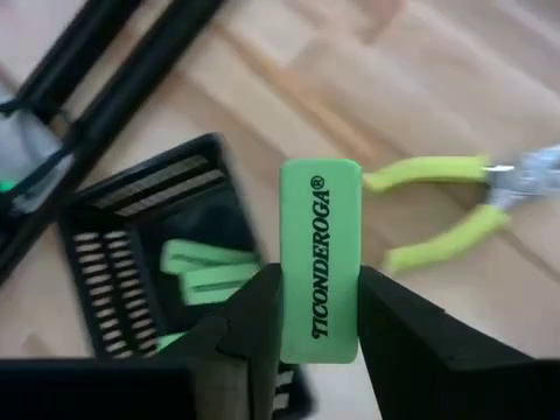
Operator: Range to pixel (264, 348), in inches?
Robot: 2.9 inches
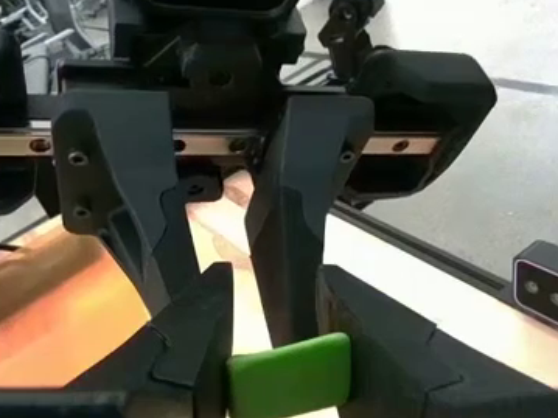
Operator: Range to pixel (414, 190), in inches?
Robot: 7.9 inches
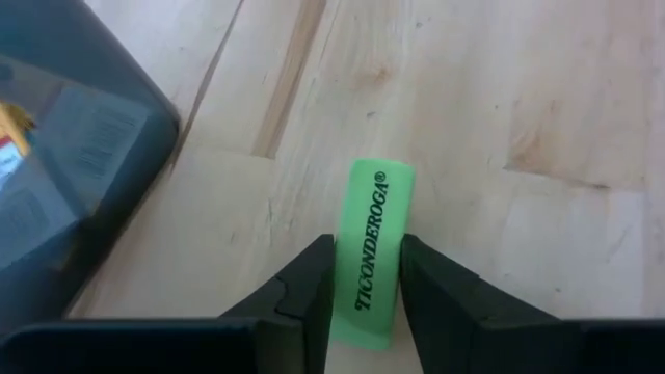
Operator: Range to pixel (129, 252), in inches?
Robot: 5.3 inches
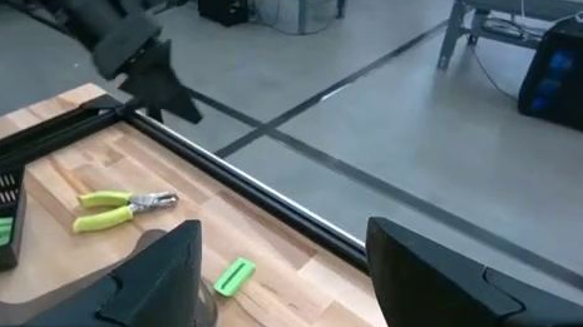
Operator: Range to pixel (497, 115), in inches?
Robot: 96.0 inches
